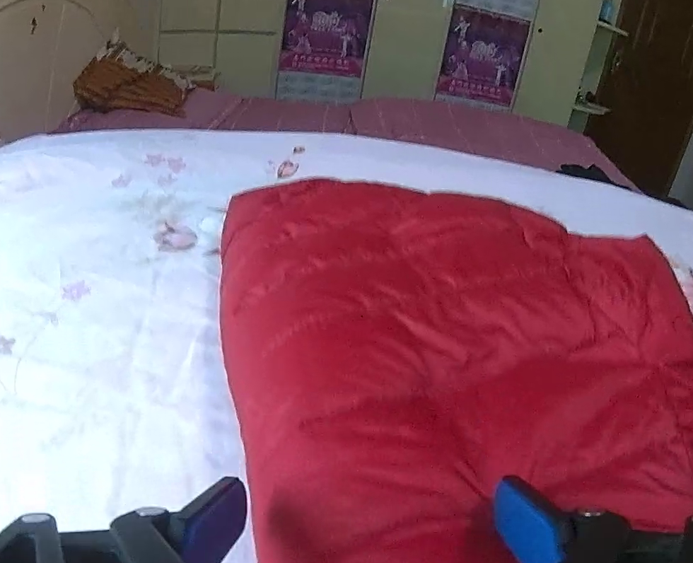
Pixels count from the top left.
Operator: As seen in the photo, which lies farther from the camera: the point at column 434, row 525 or the point at column 600, row 86?
Robot: the point at column 600, row 86
Operator: As seen in the photo, which lies farther from the camera: the point at column 281, row 124 or the point at column 541, row 31?
Robot: the point at column 541, row 31
Operator: As seen in the photo, which lies farther from the camera: the point at column 689, row 119 or the point at column 500, row 183?
Robot: the point at column 689, row 119
Operator: how far between the point at column 143, row 77 and the point at column 600, row 86
Write numbers in words.
Robot: two hundred fifty-five centimetres
Operator: What's the camera's distance to the point at column 143, row 77? Write numbers in words.
Robot: one hundred fifty-five centimetres
Operator: Based on this photo, what's the distance between the point at column 541, row 31 and the point at column 434, row 525? Write numbers in words.
Robot: two hundred sixty-three centimetres
